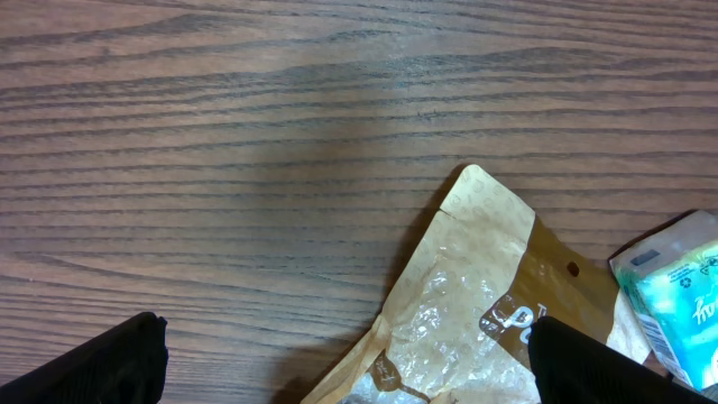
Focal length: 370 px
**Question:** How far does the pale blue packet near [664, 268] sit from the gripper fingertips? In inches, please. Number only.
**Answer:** 6.2

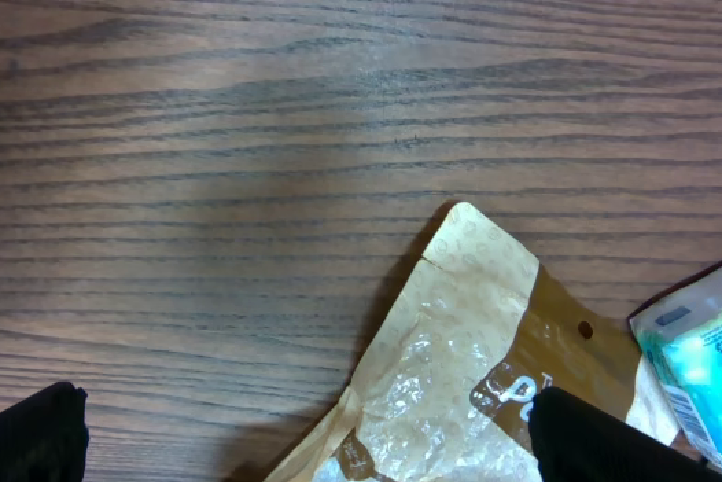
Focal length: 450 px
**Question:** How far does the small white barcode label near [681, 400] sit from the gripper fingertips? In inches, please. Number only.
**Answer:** 6.8

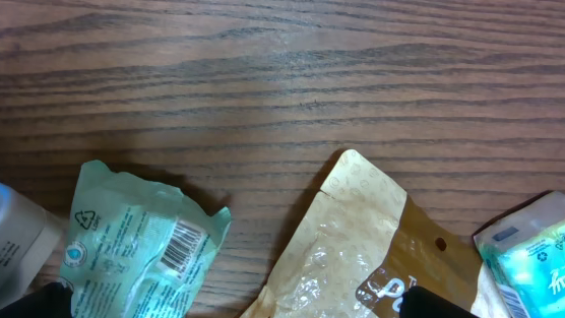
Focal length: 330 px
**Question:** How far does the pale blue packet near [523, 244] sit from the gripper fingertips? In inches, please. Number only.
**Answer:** 6.2

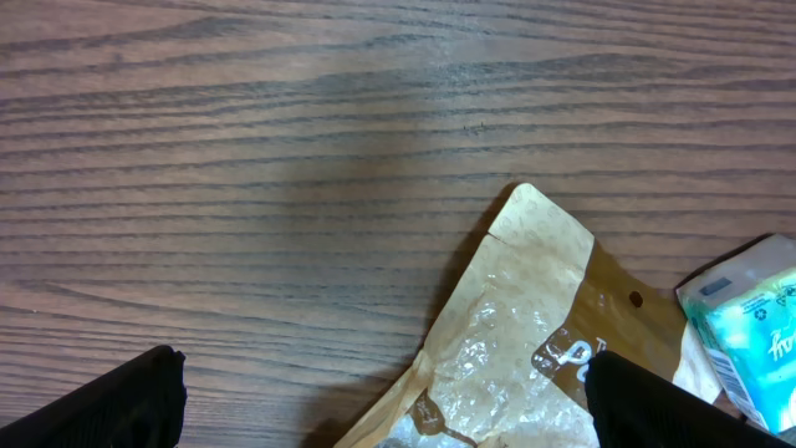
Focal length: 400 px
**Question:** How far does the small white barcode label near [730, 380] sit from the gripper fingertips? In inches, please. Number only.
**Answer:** 7.1

